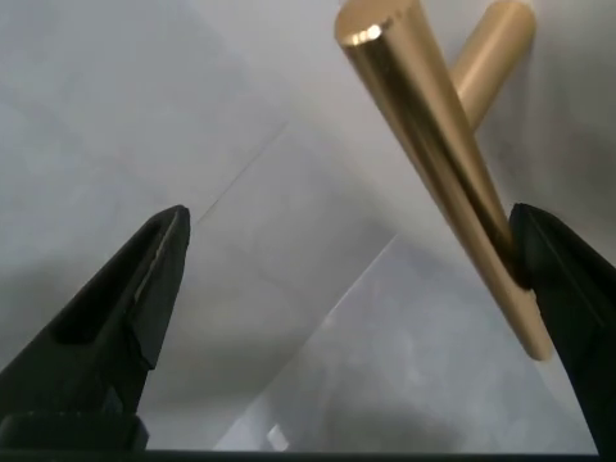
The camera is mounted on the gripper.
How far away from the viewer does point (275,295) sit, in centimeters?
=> Roughly 77.9 cm from the viewpoint.
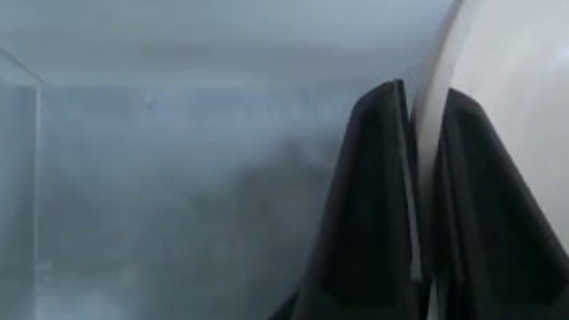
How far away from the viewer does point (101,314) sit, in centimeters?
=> Roughly 89.0 cm from the viewpoint.
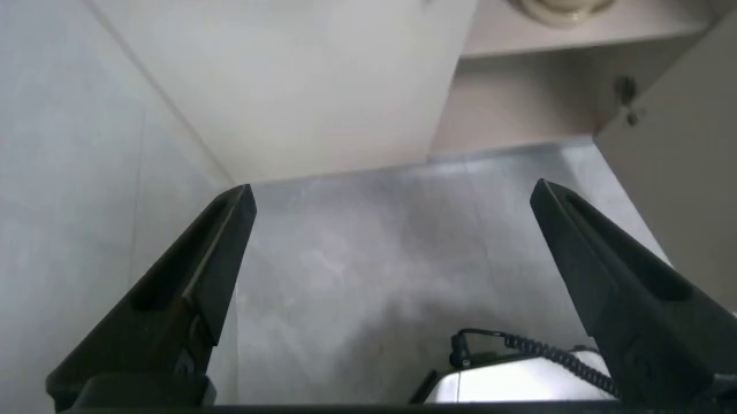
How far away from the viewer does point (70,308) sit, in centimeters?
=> Roughly 34.8 cm from the viewpoint.
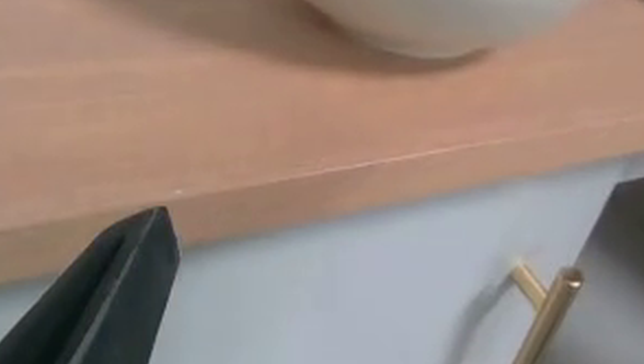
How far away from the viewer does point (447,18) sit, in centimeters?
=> Roughly 22.1 cm from the viewpoint.
